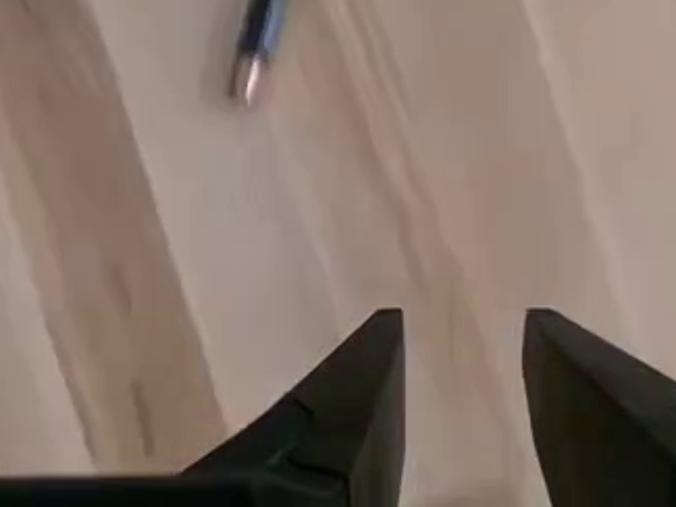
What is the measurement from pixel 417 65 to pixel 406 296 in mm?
77

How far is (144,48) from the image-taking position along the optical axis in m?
0.226

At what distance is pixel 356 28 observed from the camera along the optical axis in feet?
0.730

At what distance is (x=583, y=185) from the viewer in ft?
0.719

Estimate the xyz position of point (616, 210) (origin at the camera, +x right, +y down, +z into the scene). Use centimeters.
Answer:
(9.4, -1.4, 21.8)

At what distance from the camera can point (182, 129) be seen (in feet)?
0.741

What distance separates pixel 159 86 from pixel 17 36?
0.160 feet

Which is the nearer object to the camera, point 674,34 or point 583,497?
point 583,497

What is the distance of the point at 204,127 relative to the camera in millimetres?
226

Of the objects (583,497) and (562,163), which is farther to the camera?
(562,163)

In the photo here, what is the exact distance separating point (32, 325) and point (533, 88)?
7.13 inches

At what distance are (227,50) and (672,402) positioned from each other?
7.48 inches

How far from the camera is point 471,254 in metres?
0.222

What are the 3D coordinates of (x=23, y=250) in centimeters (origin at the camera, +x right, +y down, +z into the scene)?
(-10.0, -0.1, 22.9)

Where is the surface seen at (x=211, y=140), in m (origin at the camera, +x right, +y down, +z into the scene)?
(-0.041, -0.037, 0.226)

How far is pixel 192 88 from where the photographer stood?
0.740 feet

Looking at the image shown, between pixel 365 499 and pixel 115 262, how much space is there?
0.177m

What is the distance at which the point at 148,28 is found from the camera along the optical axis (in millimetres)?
226

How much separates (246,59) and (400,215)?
7.2 centimetres

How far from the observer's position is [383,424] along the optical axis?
7.7 centimetres

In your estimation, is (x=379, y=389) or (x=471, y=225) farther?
(x=471, y=225)
